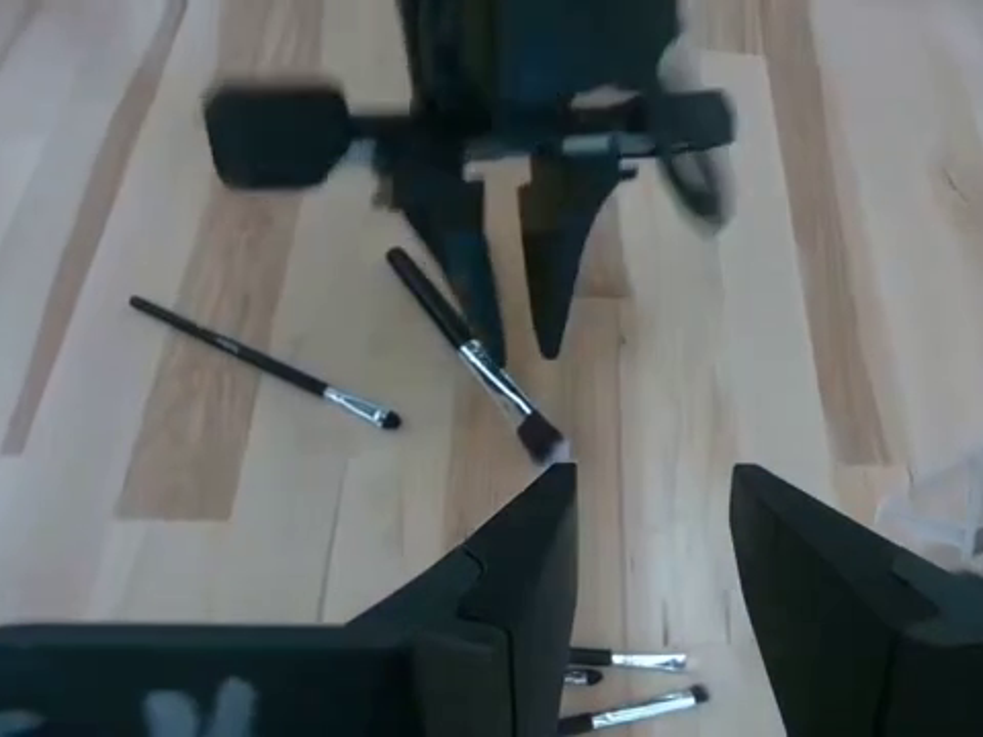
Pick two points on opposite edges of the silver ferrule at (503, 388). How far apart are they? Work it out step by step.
Real size ≈ 4.6 cm
Edge pixels: (464, 343), (527, 416)
Apparent size = sqrt((527 - 464)^2 + (416 - 343)^2) = 96 px
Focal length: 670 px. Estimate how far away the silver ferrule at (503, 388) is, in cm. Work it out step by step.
Depth = focal length * real size / apparent size = 670 * 4.6 / 96 = 32.1 cm
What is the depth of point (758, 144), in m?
0.387
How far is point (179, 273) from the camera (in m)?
0.319
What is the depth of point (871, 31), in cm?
43.7
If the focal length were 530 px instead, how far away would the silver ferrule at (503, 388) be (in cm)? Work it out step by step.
Depth = focal length * real size / apparent size = 530 * 4.6 / 96 = 25.4 cm
